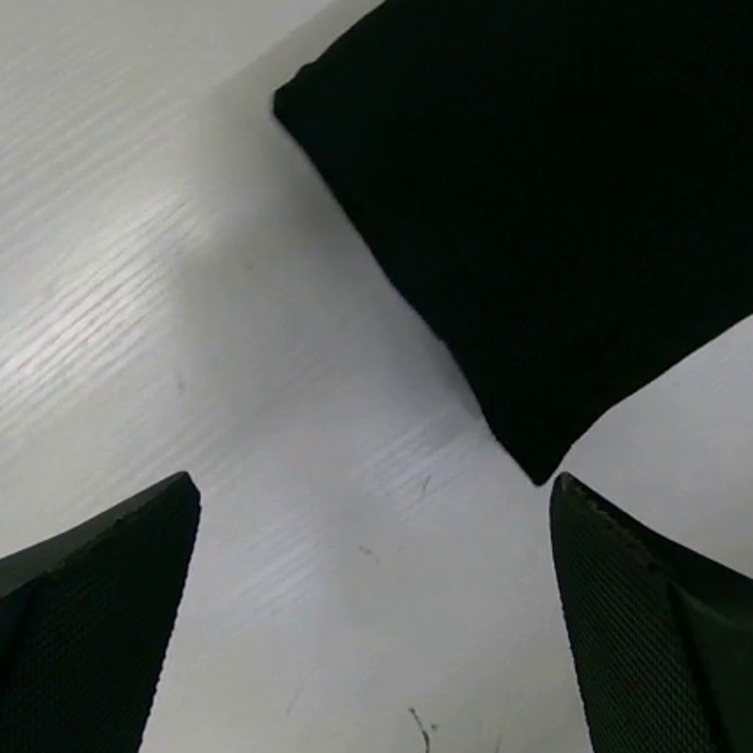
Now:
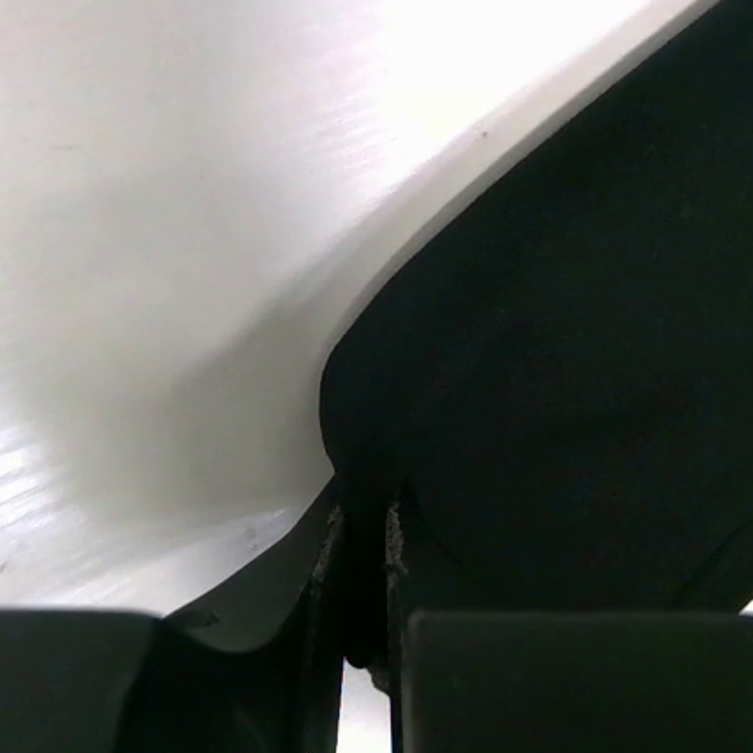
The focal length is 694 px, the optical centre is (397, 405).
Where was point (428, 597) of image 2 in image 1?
on the gripper
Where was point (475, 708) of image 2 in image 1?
on the gripper
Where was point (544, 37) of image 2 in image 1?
out of view
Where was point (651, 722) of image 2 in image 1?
on the gripper
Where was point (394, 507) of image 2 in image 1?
on the gripper
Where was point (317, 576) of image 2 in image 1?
on the gripper
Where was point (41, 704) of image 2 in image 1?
on the gripper
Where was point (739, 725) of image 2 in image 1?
on the gripper
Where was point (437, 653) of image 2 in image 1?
on the gripper
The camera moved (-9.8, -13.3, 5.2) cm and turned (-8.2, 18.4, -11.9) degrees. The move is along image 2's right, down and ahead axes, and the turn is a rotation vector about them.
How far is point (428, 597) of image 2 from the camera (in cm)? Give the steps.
Match in image 1: it moves with the camera, so can't triangulate
Depth by eye ≈ 8.2 cm
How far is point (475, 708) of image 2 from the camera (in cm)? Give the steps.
Match in image 1: it moves with the camera, so can't triangulate
Depth by eye ≈ 3.1 cm
